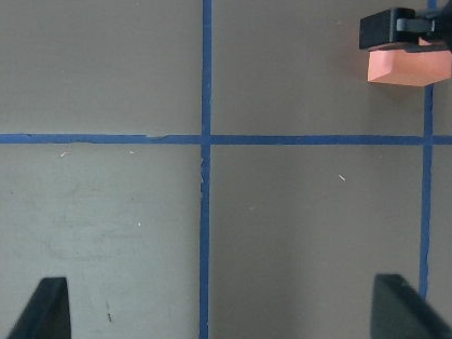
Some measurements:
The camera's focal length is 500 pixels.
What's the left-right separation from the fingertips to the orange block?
right: 177 mm

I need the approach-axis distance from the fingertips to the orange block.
340 mm

